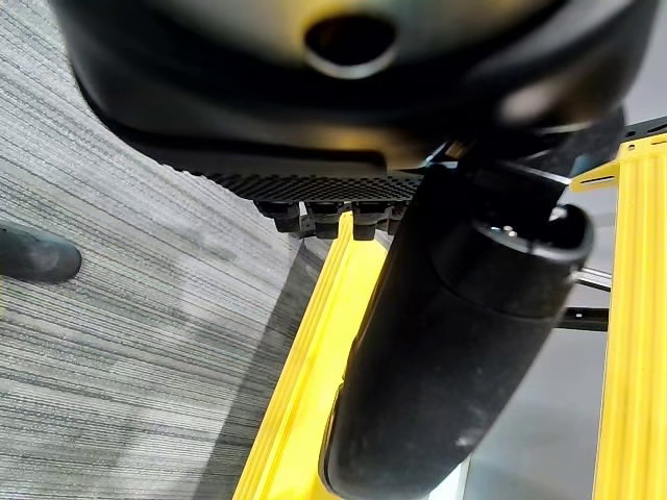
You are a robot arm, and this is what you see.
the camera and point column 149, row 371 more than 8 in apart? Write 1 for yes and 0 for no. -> 1
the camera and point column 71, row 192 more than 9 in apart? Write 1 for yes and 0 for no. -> 1
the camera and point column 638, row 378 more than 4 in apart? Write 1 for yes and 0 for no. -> 1
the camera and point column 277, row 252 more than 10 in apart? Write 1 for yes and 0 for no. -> 1
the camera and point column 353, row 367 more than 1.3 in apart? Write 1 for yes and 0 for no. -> 1
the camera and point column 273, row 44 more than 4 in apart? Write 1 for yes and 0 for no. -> 0
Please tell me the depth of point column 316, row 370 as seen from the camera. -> About 18.2 in from the camera.
